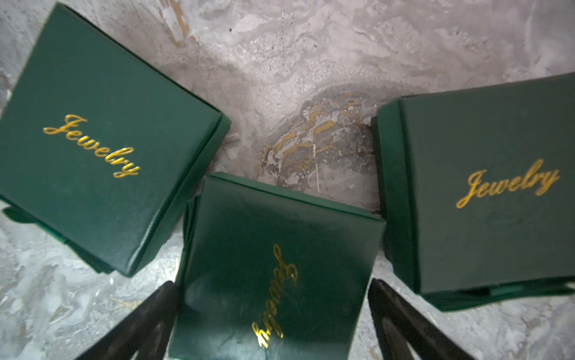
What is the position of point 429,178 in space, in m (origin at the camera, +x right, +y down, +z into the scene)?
(0.070, 0.000, 0.091)

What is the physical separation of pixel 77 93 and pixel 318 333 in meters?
0.147

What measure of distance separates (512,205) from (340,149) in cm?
8.1

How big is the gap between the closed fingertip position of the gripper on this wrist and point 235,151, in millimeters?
77

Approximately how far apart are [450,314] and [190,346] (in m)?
0.159

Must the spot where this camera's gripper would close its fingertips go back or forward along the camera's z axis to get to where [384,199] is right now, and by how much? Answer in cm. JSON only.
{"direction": "forward", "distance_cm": 1.9}

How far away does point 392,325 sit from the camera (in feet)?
0.271

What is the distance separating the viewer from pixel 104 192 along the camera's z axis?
92 mm

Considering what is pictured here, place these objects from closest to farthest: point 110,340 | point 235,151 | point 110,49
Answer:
1. point 110,340
2. point 110,49
3. point 235,151

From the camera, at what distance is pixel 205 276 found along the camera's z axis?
0.088 m

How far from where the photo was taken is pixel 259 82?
0.124 meters

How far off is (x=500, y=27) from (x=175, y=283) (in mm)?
226

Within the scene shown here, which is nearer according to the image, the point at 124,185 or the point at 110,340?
the point at 110,340

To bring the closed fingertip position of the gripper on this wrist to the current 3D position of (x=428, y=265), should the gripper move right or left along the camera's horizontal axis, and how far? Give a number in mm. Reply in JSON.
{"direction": "right", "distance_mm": 70}

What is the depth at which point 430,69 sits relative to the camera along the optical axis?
12.3 centimetres

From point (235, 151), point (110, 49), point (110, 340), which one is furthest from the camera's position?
point (235, 151)

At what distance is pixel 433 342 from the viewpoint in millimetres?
61

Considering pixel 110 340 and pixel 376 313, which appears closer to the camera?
pixel 110 340

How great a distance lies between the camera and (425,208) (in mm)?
92

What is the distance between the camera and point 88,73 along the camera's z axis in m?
0.089

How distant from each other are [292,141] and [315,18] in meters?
0.070

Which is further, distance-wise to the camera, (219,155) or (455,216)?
(219,155)

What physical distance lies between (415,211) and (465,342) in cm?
11.3

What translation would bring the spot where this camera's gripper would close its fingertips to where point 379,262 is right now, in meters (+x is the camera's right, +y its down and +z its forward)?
(0.066, 0.000, 0.035)

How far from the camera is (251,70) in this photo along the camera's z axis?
0.405 feet

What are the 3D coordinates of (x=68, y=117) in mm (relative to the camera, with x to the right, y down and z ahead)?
(-94, -25, 90)

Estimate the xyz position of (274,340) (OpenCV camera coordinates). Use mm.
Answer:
(-1, 67, 89)
